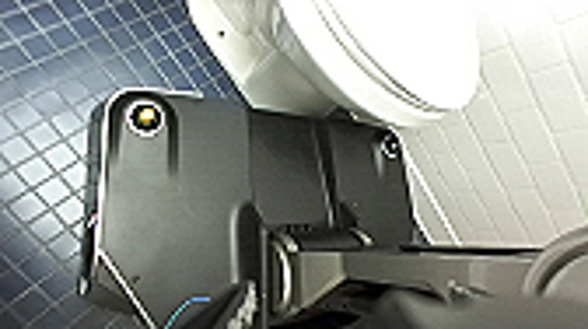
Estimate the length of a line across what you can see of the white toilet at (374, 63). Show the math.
True size: about 60.1 cm
Endpoints: (225, 63), (477, 63)
Apparent size = 477 - 225 = 252 px
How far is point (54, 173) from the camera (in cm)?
63.3
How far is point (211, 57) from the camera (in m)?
0.856
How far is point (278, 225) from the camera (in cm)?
57.7
